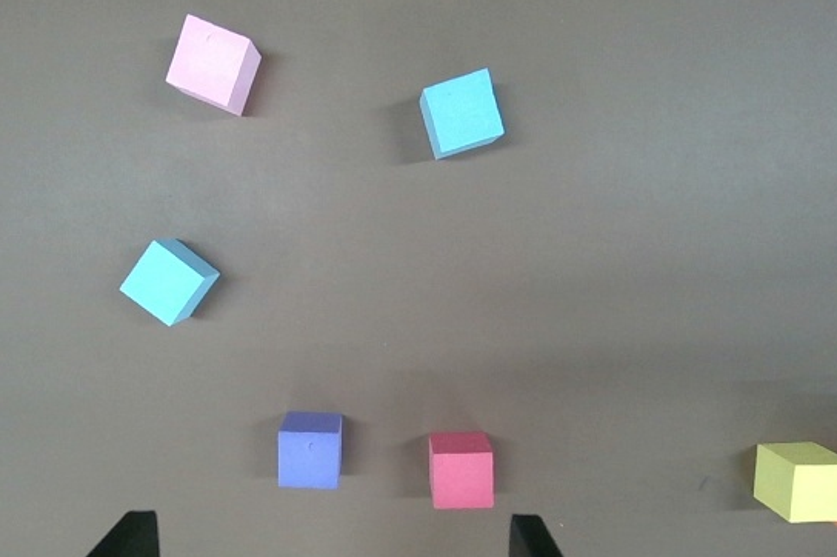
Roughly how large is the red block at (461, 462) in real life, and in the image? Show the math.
Physical size ≈ 7.7 cm
Opposite edges: (461, 433), (461, 508)
Size in the image = 508 - 433 = 75 px
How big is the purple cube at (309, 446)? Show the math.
Physical size ≈ 7.7 cm
Opposite edges: (308, 489), (311, 413)
Size in the image = sqrt((311 - 308)^2 + (489 - 413)^2) = 76 px
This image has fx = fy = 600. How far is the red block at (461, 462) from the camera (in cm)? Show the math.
Distance from the camera = focal length * physical size / size in the image = 600 * 7.7 / 75 = 61.6 cm
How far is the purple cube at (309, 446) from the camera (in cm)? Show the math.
Distance from the camera = focal length * physical size / size in the image = 600 * 7.7 / 76 = 60.8 cm
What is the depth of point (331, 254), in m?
0.621
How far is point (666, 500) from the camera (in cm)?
66.2
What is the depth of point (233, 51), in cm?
53.3
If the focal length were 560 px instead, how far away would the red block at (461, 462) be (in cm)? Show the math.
Distance from the camera = focal length * physical size / size in the image = 560 * 7.7 / 75 = 57.5 cm
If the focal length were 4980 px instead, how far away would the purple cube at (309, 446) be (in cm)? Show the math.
Distance from the camera = focal length * physical size / size in the image = 4980 * 7.7 / 76 = 504.6 cm
